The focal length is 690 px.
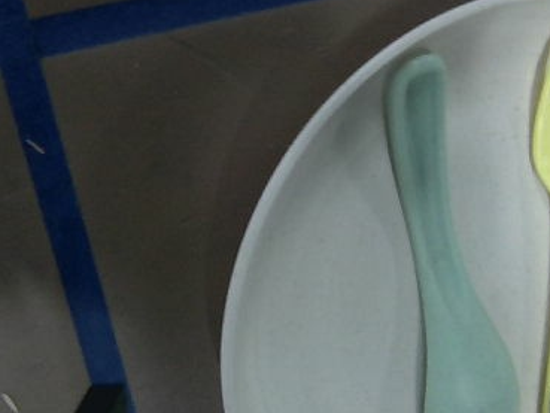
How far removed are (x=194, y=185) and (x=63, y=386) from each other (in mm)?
69

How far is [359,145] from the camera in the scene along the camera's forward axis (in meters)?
0.212

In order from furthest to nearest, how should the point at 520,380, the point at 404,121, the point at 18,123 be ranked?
the point at 520,380 → the point at 404,121 → the point at 18,123

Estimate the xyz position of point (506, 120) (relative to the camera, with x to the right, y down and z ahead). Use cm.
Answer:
(7.5, -2.8, 22.4)

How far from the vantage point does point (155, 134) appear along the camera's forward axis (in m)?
0.191

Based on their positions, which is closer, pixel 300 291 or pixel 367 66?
pixel 367 66

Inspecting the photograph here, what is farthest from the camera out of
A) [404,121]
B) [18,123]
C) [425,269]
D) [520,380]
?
[520,380]

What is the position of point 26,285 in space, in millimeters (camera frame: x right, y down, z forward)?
(-68, 22, 190)

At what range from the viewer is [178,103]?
19.1cm

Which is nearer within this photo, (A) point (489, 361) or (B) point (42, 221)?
(B) point (42, 221)

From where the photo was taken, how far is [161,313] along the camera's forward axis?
205 mm

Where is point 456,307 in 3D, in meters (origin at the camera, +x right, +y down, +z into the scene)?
(0.059, 0.033, 0.226)

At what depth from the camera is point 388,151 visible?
0.705 ft

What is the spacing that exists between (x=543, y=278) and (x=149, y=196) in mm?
140

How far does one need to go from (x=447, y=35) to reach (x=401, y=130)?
32 mm

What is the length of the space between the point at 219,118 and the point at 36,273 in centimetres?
6.6

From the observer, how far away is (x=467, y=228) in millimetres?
231

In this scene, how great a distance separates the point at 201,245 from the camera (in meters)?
0.203

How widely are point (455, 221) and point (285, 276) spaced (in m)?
0.062

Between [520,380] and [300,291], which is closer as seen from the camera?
[300,291]

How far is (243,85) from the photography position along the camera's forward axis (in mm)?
196

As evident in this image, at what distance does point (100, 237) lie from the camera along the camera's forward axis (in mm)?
193

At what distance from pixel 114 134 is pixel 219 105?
0.031 meters
